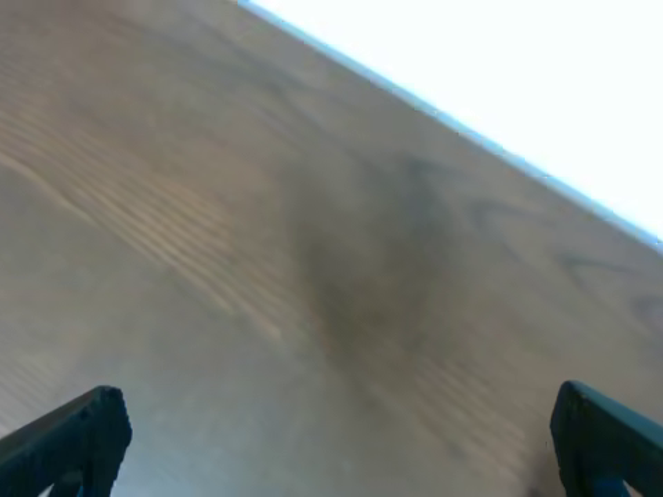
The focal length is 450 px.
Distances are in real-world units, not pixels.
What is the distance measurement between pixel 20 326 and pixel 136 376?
4.18 inches

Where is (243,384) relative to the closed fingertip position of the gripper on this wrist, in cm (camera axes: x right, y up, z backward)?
(-7.4, -8.3, -29.0)

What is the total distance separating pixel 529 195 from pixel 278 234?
30.1 cm

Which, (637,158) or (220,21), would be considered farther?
(220,21)

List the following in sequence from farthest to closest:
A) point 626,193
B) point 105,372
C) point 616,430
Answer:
1. point 626,193
2. point 105,372
3. point 616,430

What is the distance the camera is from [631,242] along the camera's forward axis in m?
0.527

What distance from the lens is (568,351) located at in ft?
1.493

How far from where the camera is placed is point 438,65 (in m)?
0.508

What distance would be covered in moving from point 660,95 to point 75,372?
0.571 meters

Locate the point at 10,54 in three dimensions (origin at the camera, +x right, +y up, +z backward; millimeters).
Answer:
(-348, 210, -479)

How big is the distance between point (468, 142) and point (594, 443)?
1.655 ft

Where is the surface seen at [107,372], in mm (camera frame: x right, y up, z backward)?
(-187, -103, -370)

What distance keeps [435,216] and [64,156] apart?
38.7 centimetres

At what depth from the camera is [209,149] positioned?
18.71 inches

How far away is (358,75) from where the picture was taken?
21.92 inches

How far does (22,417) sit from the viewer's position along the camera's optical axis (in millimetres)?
346

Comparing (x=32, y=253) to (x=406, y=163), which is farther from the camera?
(x=406, y=163)

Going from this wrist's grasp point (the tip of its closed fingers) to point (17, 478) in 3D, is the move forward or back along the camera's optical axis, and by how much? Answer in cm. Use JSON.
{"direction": "back", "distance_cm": 3.1}

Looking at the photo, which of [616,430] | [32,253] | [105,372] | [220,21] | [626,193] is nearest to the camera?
[616,430]

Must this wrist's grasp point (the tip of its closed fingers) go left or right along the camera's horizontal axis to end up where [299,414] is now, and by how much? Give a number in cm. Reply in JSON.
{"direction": "left", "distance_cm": 2.7}

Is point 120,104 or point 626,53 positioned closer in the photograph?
point 626,53

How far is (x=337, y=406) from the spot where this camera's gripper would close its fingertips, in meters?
0.316

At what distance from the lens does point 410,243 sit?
0.472 metres

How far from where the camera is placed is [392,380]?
1.348ft

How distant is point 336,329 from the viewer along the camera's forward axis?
0.420 m

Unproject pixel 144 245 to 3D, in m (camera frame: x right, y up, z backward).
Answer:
(-0.176, 0.003, -0.420)

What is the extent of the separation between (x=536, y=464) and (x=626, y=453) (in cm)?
39.3
